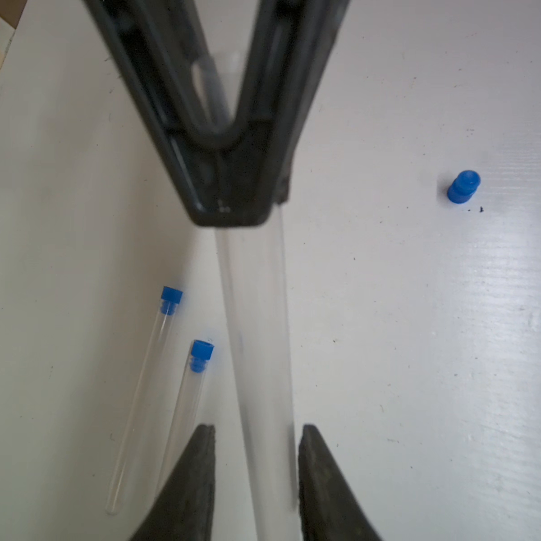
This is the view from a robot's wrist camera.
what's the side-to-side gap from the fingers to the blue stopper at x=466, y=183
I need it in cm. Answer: 14.2 cm right
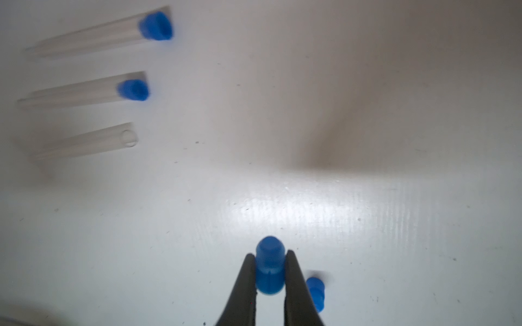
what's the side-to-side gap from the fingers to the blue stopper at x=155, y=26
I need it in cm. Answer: 8.0 cm left
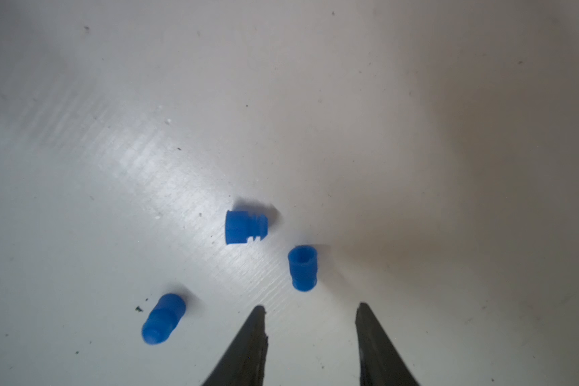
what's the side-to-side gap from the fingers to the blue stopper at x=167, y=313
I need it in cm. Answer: 7.5 cm left
